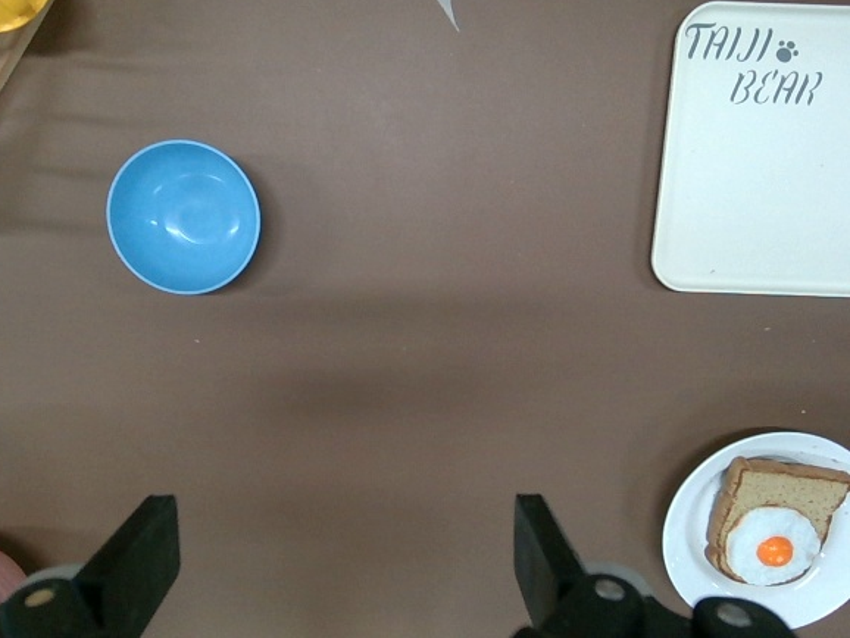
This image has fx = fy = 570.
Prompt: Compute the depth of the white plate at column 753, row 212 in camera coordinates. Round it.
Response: That's 21 inches.

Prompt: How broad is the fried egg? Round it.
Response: Close to 4 inches.

